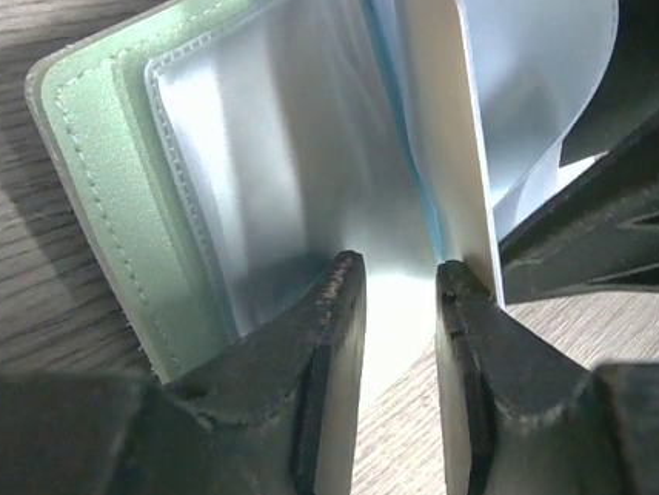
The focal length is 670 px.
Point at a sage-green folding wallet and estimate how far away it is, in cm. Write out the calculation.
Location: (224, 111)
Edges: (103, 266), (612, 37)
Apparent size = sqrt((612 - 103)^2 + (266 - 37)^2) = 558 px
True size ≈ 10.0 cm
Depth = focal length * true size / apparent size = 670 * 10.0 / 558 = 12.0 cm
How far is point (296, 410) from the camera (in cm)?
6.6
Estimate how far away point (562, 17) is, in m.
0.125
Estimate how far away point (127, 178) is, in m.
0.105
